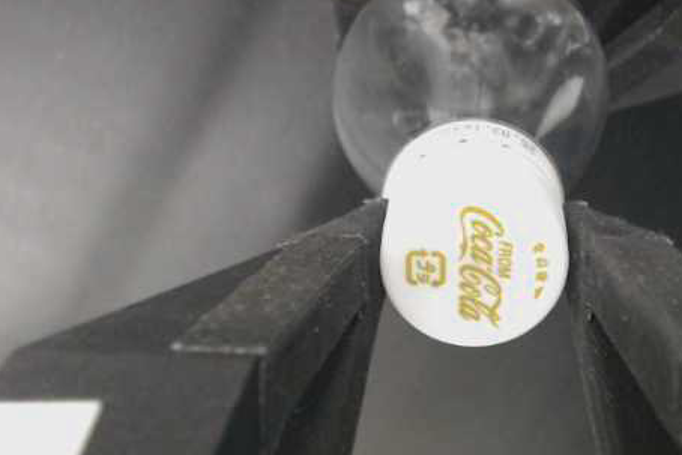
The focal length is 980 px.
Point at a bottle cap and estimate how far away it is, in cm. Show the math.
Pixel: (472, 238)
Edge pixels: (473, 120), (473, 346)
Size in the image = 346 - 120 = 226 px
Actual size ≈ 3.6 cm
Depth = focal length · actual size / size in the image = 980 · 3.6 / 226 = 15.6 cm
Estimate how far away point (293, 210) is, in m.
0.37
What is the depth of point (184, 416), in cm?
7.9
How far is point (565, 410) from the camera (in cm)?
40.4
